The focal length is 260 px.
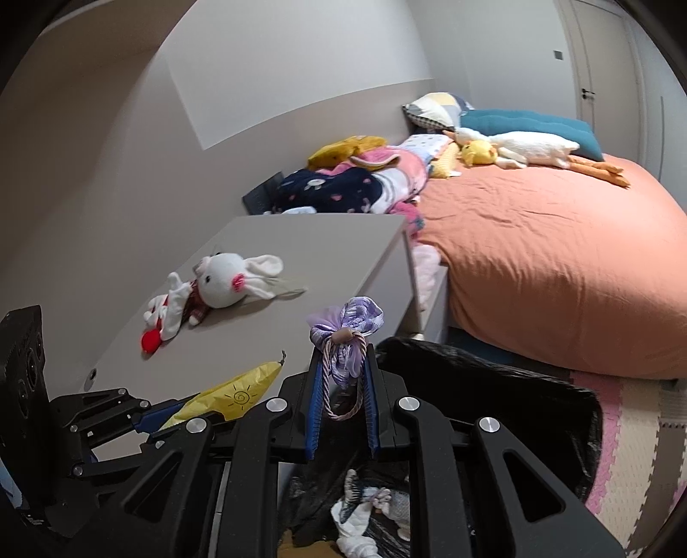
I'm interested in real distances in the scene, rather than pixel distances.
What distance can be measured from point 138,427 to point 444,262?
800 mm

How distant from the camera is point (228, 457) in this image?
2.44 inches

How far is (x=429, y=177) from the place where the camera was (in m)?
1.126

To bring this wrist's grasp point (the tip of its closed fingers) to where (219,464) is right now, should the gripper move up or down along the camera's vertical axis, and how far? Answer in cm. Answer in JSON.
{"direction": "down", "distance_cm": 1.9}

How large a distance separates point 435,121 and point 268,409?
71.95 inches

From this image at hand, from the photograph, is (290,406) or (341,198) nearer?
(290,406)

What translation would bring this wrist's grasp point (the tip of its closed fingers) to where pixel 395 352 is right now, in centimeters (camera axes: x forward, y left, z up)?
(19.9, -6.6, -4.6)

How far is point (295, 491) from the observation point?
0.230 m

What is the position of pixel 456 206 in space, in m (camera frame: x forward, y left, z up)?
(0.903, -0.432, 0.311)

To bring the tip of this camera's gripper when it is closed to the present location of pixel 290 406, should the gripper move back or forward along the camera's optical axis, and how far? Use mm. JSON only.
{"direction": "back", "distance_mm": 51}

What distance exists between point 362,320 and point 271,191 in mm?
746

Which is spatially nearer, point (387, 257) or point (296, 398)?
point (296, 398)

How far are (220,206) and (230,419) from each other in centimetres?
63.3

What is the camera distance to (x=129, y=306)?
0.467 meters

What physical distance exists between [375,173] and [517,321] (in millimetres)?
667

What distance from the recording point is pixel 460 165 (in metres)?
1.170

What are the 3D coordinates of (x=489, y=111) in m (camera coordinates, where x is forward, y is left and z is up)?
(1.344, -1.042, 1.261)

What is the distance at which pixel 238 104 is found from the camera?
22.57 inches

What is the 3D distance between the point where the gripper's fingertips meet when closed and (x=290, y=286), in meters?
0.242

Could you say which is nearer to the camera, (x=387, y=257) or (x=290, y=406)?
(x=290, y=406)

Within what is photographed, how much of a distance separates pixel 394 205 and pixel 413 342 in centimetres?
59.7

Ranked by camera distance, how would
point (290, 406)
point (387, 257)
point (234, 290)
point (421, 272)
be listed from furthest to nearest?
1. point (421, 272)
2. point (387, 257)
3. point (234, 290)
4. point (290, 406)

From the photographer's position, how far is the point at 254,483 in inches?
1.82

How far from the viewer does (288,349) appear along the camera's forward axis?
285mm

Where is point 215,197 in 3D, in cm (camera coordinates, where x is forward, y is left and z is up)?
(61.2, 34.0, 24.2)

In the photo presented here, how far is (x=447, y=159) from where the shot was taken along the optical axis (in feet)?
3.860

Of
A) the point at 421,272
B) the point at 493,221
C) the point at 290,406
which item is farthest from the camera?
the point at 493,221
